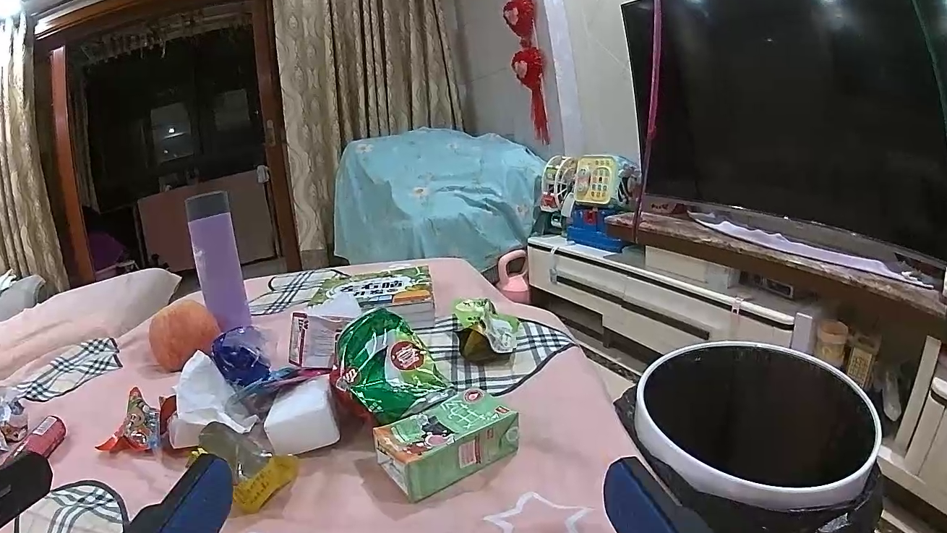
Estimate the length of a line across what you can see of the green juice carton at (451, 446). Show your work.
Actual size ≈ 5.1 cm
Edge pixels: (434, 406), (465, 477)
Size in the image = √((465 - 434)² + (477 - 406)²) = 77 px
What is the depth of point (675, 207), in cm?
130.6
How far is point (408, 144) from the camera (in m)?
2.035
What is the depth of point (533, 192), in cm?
176.4
